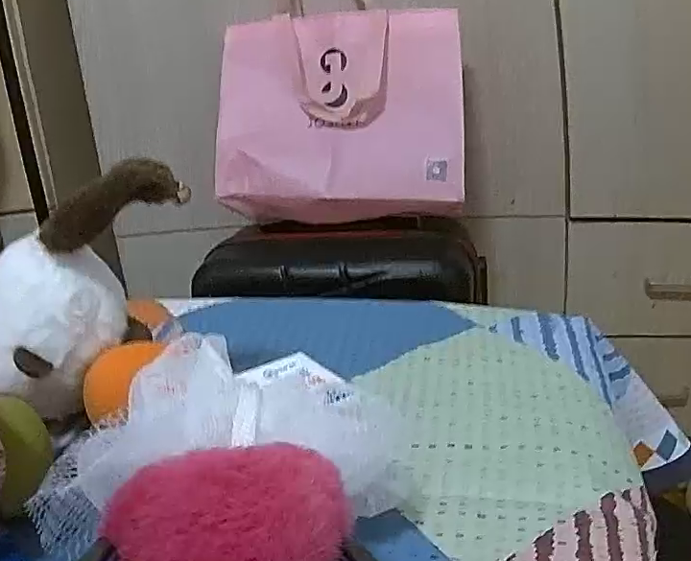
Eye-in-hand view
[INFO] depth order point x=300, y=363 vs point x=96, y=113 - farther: point x=96, y=113
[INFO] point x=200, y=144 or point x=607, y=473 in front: point x=607, y=473
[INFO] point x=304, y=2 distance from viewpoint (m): 0.939
